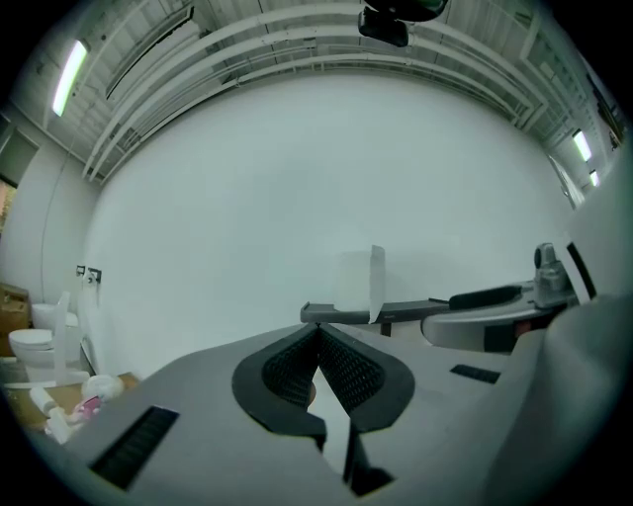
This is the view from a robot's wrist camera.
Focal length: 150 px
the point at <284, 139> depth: 48.1 cm
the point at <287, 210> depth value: 38.8 cm
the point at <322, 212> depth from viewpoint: 37.4 cm
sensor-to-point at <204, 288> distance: 35.9 cm
